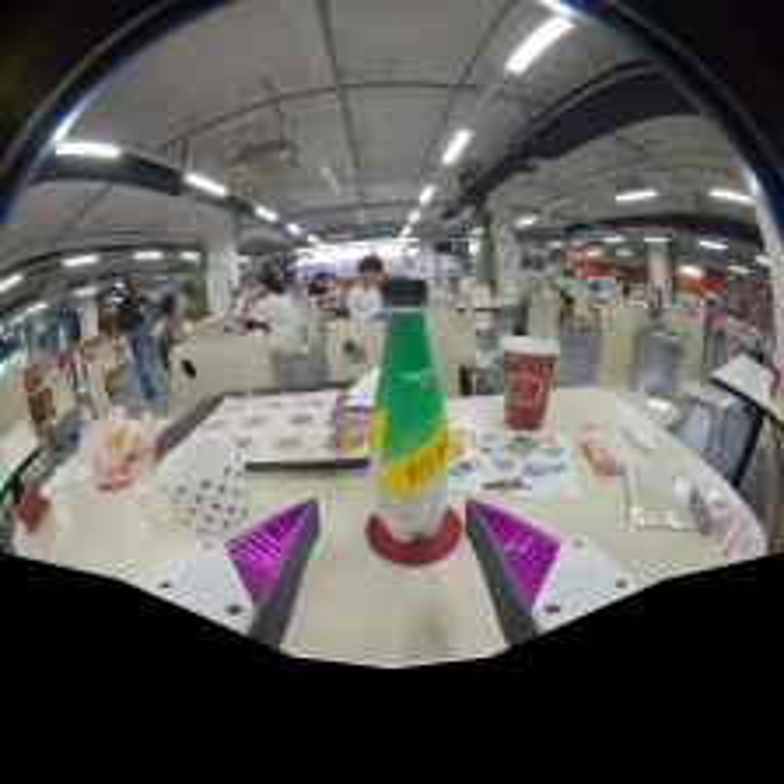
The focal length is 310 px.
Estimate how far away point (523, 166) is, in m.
3.534
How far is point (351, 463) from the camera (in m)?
0.360
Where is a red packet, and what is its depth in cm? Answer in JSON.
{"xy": [596, 456], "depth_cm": 33.0}
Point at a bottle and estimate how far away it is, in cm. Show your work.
Position in the image: (411, 446)
Edges: (376, 411), (442, 411)
Size in pixels = 442 − 376 = 66 px
Physical size ≈ 4.0 cm
Depth = focal length × physical size / size in pixels = 310 × 4.0 / 66 = 18.8 cm
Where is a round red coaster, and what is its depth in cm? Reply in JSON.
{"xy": [421, 551], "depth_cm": 23.7}
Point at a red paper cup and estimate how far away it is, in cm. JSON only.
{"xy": [530, 362], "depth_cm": 38.1}
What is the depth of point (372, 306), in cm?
242.6
